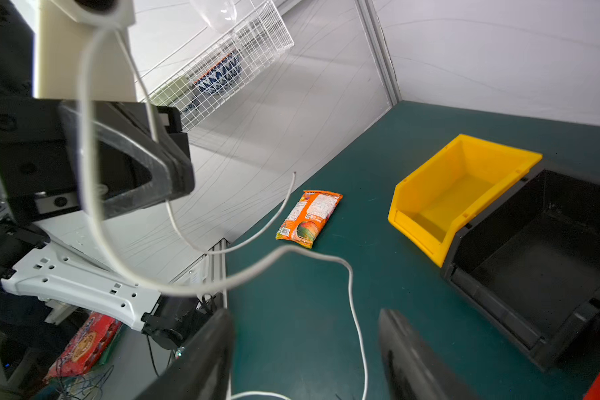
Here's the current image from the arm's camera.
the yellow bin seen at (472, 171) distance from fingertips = 43.2 centimeters
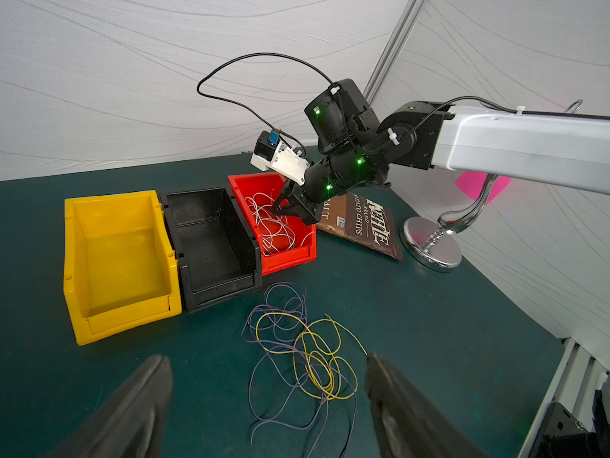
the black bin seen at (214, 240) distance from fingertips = 39.3 centimeters
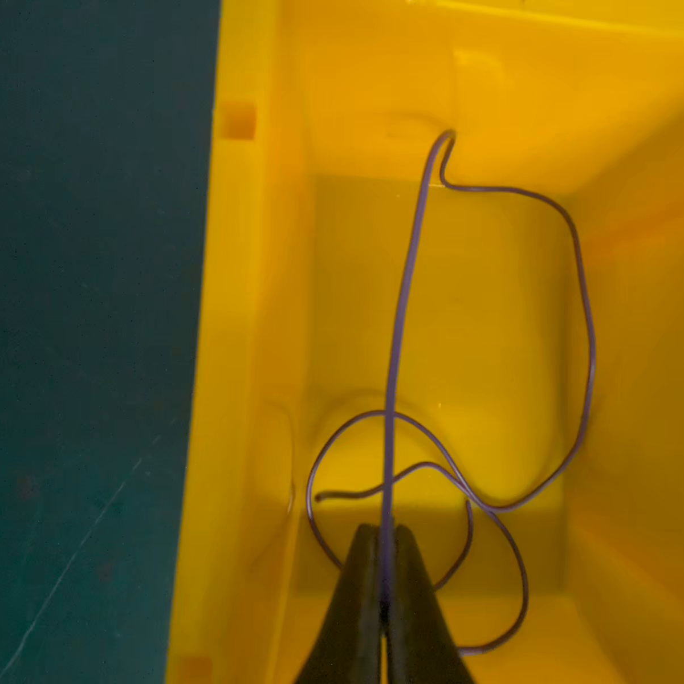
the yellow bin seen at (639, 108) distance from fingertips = 12.2 centimeters
